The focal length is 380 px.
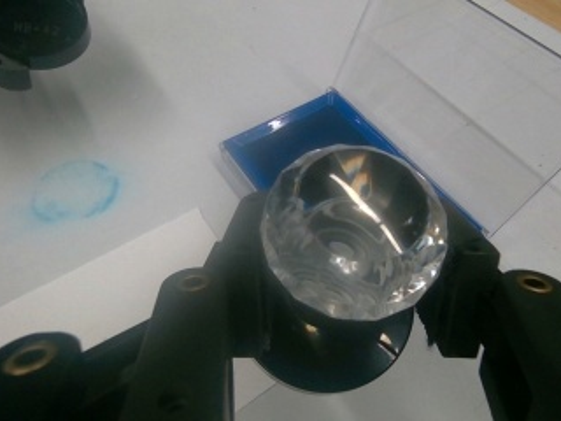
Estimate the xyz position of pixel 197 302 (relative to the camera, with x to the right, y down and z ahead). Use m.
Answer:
(-0.014, 0.016, 0.068)

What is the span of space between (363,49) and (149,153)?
18.3 centimetres

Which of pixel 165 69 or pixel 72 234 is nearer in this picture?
pixel 72 234

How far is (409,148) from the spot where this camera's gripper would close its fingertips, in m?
0.155

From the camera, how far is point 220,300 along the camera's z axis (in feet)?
0.223

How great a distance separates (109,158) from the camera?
0.803 ft

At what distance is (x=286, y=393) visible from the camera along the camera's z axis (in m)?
0.168

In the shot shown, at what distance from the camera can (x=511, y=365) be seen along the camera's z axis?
0.062m

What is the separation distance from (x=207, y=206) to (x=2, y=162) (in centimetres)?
13.3

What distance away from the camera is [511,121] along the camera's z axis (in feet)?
0.831

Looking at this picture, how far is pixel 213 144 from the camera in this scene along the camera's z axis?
0.249 m

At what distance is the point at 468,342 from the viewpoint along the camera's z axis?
0.078 m

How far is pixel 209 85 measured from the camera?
28.0 centimetres

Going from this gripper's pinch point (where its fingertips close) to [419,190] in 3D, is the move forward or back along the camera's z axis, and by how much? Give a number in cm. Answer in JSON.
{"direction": "back", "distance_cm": 2.8}

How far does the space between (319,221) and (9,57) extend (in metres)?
0.204

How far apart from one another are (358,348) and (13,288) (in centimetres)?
18.8

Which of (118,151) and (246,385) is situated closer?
(246,385)

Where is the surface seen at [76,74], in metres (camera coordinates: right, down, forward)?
(-0.148, -0.099, 0.289)

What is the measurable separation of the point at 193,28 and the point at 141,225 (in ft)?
0.607

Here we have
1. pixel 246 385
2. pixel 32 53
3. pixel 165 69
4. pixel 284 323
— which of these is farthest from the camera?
pixel 165 69

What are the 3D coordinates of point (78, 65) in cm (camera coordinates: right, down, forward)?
(-15.0, -10.8, 29.4)

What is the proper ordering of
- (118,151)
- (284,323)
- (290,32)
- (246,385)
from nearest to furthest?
(284,323) → (246,385) → (118,151) → (290,32)

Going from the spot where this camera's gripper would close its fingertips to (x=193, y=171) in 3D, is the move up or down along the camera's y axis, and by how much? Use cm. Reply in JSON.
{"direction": "up", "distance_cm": 3.1}

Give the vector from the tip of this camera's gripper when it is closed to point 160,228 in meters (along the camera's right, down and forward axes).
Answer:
(-0.083, 0.004, 0.105)

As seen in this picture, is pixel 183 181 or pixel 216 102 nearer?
pixel 183 181

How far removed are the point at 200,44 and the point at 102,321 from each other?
0.219 m

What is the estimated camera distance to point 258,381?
0.563ft
